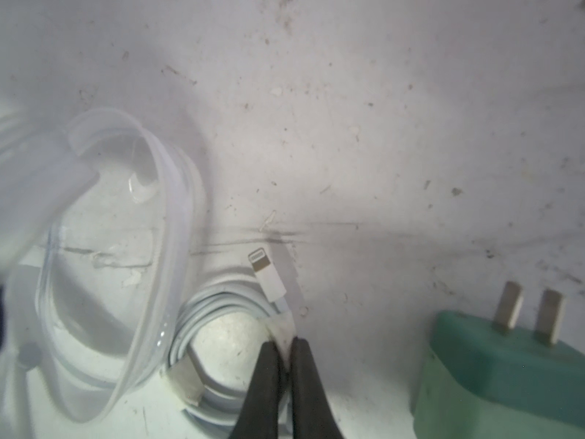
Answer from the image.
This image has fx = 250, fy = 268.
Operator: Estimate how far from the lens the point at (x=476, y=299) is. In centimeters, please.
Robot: about 9.5 cm
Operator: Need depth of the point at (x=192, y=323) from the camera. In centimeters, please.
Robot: about 10.3 cm
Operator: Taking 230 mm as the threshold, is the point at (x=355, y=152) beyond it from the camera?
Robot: nope
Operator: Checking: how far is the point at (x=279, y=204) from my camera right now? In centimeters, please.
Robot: about 10.0 cm
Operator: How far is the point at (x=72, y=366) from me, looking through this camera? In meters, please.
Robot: about 0.112 m
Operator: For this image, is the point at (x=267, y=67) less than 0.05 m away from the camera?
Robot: nope
